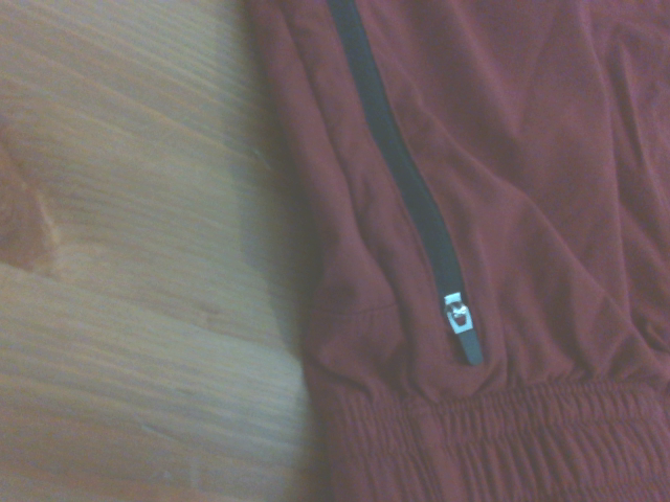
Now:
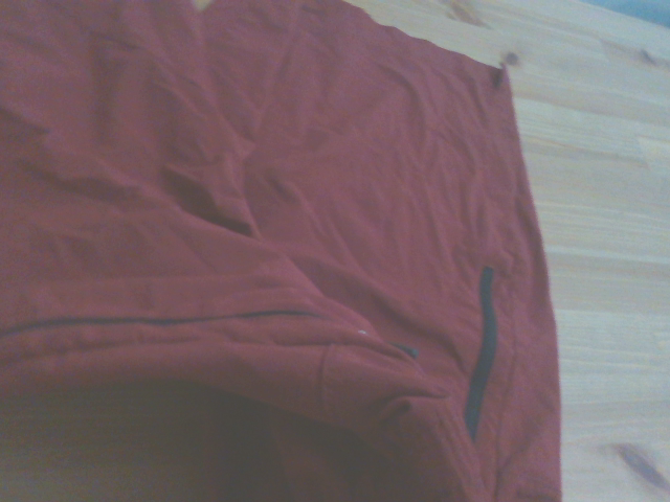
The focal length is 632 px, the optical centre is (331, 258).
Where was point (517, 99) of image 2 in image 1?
out of view
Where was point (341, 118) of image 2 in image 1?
out of view
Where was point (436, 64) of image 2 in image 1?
out of view
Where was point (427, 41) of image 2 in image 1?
out of view
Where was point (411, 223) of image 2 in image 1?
out of view
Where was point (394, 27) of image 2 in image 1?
out of view
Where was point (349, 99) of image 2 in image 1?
out of view
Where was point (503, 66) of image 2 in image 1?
out of view
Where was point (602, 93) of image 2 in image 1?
out of view
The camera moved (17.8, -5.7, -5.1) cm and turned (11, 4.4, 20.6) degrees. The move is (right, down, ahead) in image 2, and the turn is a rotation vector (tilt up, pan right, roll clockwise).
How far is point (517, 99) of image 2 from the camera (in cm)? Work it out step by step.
Match in image 1: out of view, so can't triangulate
Estimated depth ~ 54.1 cm
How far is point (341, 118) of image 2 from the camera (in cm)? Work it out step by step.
Match in image 1: out of view, so can't triangulate
Estimated depth ~ 44.8 cm
